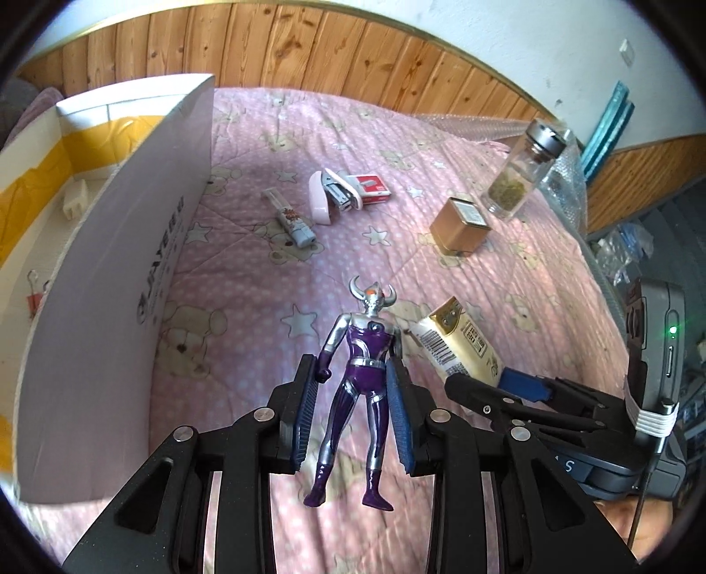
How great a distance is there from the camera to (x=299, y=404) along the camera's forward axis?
8.4 cm

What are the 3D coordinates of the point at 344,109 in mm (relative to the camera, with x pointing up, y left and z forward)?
(373, 9, 465)

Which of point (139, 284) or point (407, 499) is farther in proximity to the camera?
point (407, 499)

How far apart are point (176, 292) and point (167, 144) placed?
0.111 meters

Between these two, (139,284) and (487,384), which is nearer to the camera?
(139,284)

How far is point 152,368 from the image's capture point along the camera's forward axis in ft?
0.467

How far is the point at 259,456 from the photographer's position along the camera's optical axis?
0.061 metres

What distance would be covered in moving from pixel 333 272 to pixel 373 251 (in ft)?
0.164

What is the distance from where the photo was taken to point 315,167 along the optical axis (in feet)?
1.032

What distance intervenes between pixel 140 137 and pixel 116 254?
0.214 meters

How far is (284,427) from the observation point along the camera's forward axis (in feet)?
0.240

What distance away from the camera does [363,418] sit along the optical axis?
0.175 m

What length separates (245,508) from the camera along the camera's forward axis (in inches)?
1.67

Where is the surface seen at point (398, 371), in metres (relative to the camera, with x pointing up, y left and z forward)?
(-0.032, -0.020, 0.105)

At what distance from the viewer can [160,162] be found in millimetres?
117

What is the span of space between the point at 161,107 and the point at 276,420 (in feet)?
0.948

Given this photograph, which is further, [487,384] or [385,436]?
[487,384]
